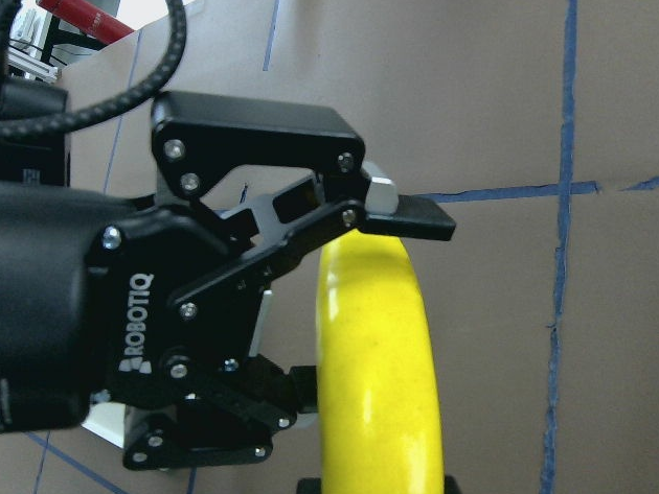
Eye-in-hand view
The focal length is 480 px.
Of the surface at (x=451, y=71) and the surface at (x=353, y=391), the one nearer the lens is the surface at (x=353, y=391).
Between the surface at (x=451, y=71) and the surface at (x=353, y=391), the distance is 414 mm.
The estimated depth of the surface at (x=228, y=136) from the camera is 143 mm.
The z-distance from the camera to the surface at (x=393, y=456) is 139 mm.
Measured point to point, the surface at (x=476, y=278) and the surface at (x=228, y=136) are 323 mm apart.
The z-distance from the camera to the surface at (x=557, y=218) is 388 mm.
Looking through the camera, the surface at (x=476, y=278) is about 419 mm away.
